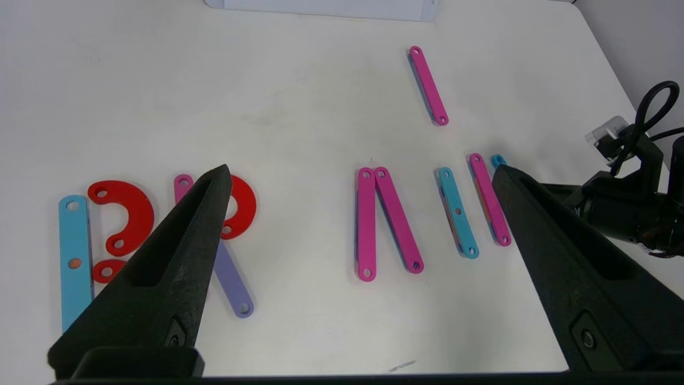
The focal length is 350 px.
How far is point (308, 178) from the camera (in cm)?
38.8
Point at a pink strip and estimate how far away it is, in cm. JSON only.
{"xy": [478, 163], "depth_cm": 46.6}
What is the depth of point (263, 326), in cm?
32.2
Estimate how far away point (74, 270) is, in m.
0.280
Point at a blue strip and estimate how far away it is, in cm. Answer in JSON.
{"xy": [75, 229], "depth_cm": 29.0}
